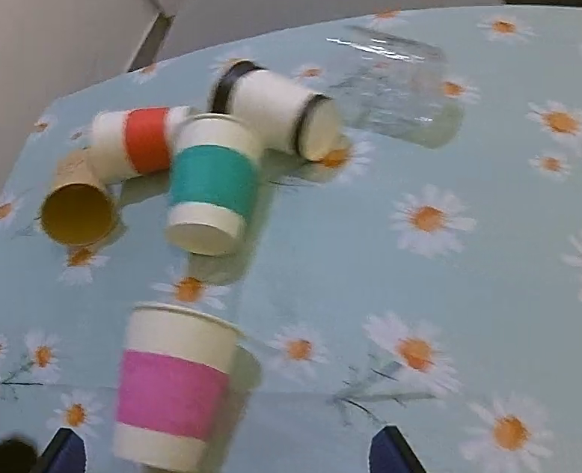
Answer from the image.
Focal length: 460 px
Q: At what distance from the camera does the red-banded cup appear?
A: 38.6 centimeters.
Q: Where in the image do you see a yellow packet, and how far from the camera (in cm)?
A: Can't see any yellow packet.
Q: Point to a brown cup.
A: (78,210)
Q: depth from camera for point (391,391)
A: 25.6 centimeters.
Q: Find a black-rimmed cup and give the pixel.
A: (278,111)
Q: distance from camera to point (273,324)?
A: 30.4 centimeters.
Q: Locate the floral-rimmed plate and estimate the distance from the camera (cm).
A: Floral-rimmed plate not visible.
